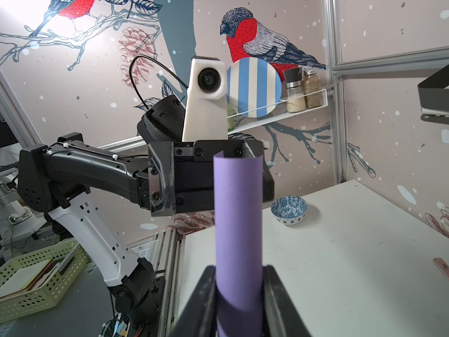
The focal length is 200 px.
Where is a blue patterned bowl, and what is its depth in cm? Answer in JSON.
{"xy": [289, 207], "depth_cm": 73.4}
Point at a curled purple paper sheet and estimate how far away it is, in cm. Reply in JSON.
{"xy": [237, 173], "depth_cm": 7.5}
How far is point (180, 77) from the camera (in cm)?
67.5
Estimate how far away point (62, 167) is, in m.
0.33
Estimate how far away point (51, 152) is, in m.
0.33
